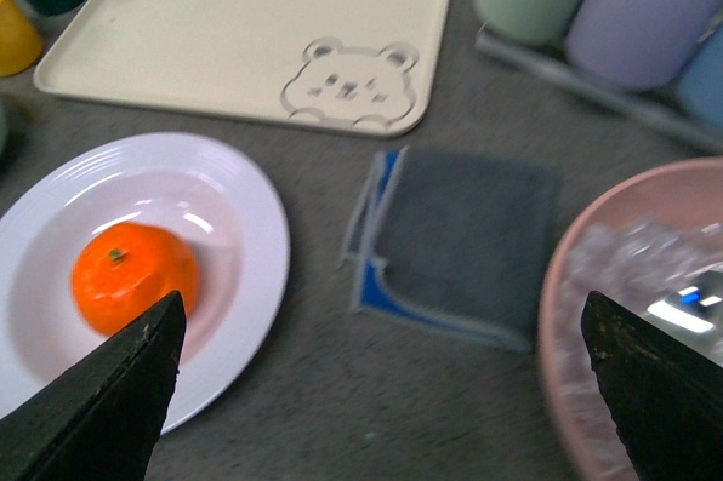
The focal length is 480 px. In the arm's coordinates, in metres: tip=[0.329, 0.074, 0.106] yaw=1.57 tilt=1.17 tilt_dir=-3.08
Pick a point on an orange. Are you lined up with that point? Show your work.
Orange: at (134, 263)
Spot straight below the gripper: (397, 462)
Error right in the image ≈ -0.147 m
Error up in the image ≈ 0.095 m
Image right, in the arm's axes = (cos(yaw), sin(yaw)) = (cos(1.57), sin(1.57)) = (0.001, 1.000)
Image up, in the arm's axes = (-sin(yaw), cos(yaw)) = (-1.000, 0.001)
Move = error right * image right + error up * image up = -0.147 * (0.001, 1.000) + 0.095 * (-1.000, 0.001) = (-0.095, -0.147) m
New position = tip + move = (0.329, 0.074) + (-0.095, -0.147) = (0.234, -0.073) m
Length of the move = sqrt((-0.095)^2 + (-0.147)^2) = 0.175 m
Lined up (within 0.02 m)? 0.175 >= 0.02, so no
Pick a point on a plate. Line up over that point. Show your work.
Plate: at (21, 330)
Spot straight below the gripper: (397, 462)
Error right in the image ≈ -0.233 m
Error up in the image ≈ 0.070 m
Image right, in the arm's axes = (cos(yaw), sin(yaw)) = (cos(1.57), sin(1.57)) = (0.001, 1.000)
Image up, in the arm's axes = (-sin(yaw), cos(yaw)) = (-1.000, 0.001)
Move = error right * image right + error up * image up = -0.233 * (0.001, 1.000) + 0.070 * (-1.000, 0.001) = (-0.070, -0.233) m
New position = tip + move = (0.329, 0.074) + (-0.070, -0.233) = (0.259, -0.159) m
Length of the move = sqrt((-0.070)^2 + (-0.233)^2) = 0.243 m
Lined up to begin with (within 0.02 m)? 0.243 >= 0.02, so no
